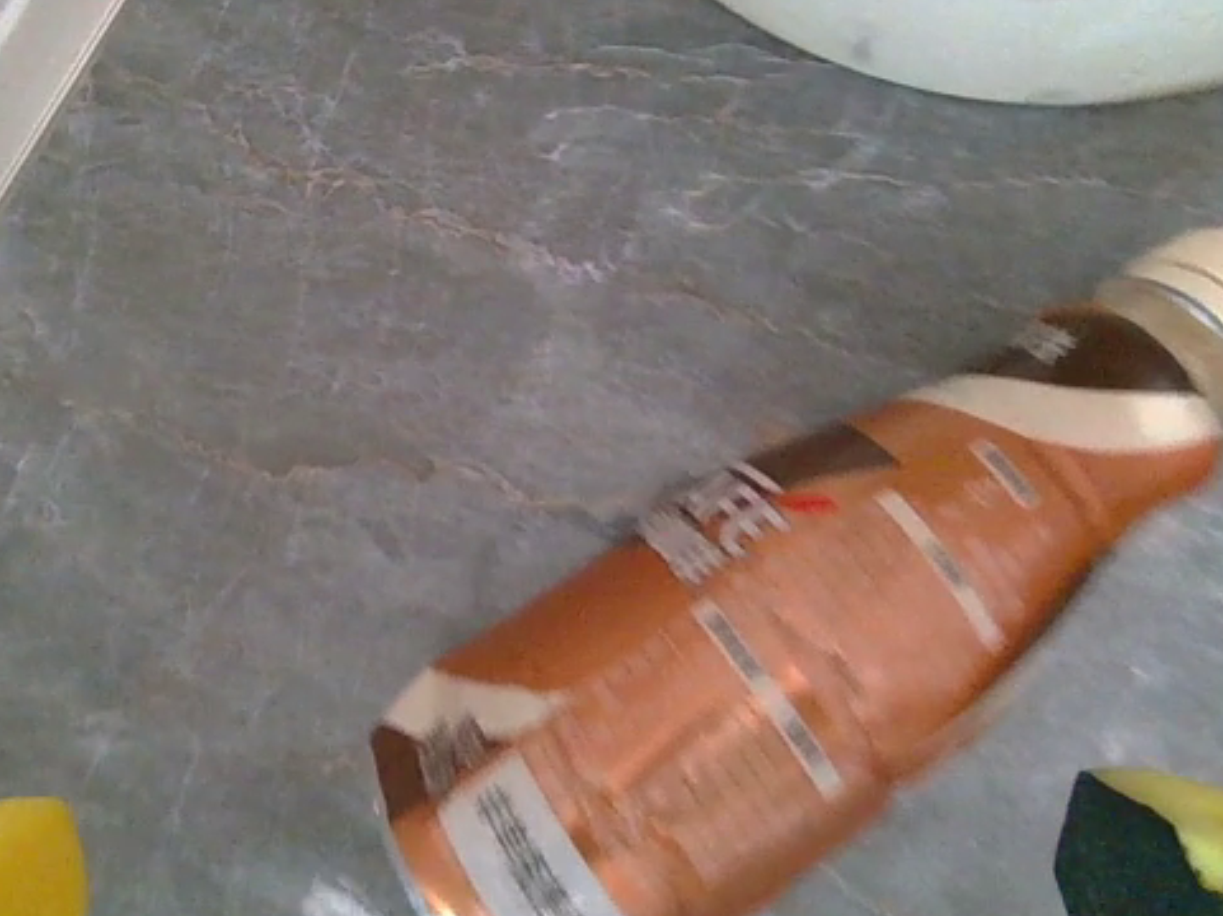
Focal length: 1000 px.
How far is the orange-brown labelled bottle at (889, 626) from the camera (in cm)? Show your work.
Real span ≈ 4.9 cm
Opposite edges: (756, 458), (972, 731)
Span in the image = √((972 - 756)² + (731 - 458)²) = 348 px
Distance from the camera = focal length × real span / span in the image = 1000 × 4.9 / 348 = 14.1 cm
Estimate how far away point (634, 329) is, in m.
0.20
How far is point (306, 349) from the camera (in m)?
0.21
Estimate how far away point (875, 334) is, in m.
0.19
